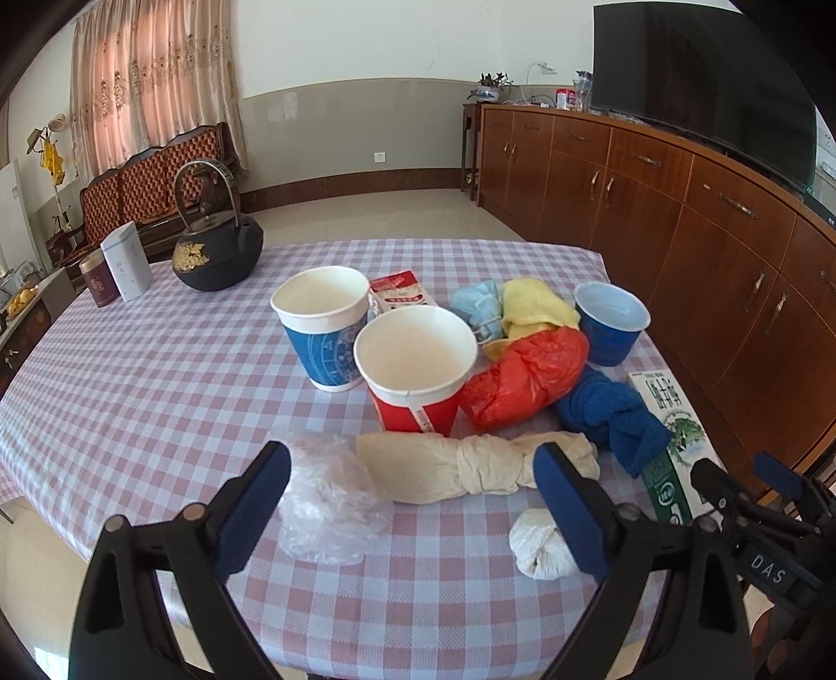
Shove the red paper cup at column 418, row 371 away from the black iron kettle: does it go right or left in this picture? right
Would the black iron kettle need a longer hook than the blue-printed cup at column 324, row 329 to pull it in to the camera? yes
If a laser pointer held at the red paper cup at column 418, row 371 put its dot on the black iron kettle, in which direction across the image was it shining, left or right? left
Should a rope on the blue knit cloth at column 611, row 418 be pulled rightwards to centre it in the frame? no
